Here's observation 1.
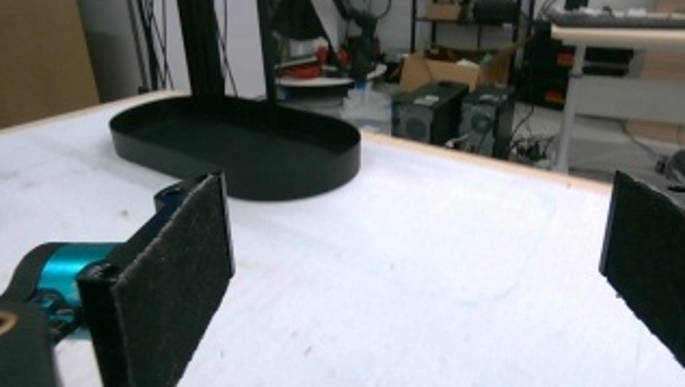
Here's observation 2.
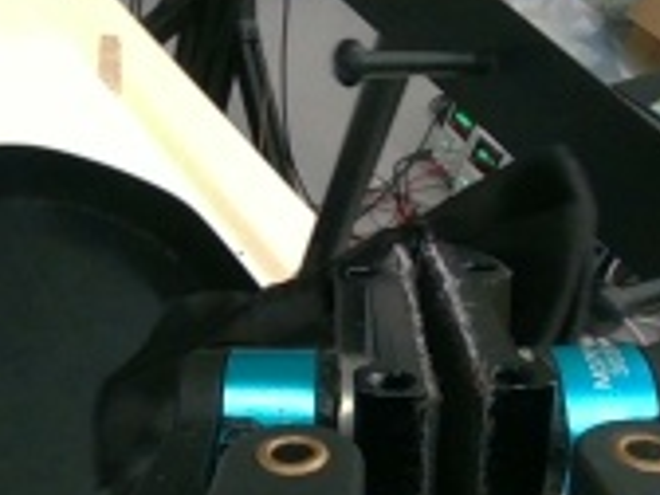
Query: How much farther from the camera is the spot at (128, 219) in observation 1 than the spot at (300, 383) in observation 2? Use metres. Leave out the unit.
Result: 0.3
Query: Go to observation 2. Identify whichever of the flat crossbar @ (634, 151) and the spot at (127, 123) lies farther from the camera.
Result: spot at (127, 123)
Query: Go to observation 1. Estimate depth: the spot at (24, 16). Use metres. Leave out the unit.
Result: 1.6
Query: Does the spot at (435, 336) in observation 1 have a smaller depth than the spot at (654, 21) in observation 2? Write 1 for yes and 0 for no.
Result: 1
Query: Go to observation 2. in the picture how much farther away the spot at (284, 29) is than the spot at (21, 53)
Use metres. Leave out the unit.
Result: 1.6
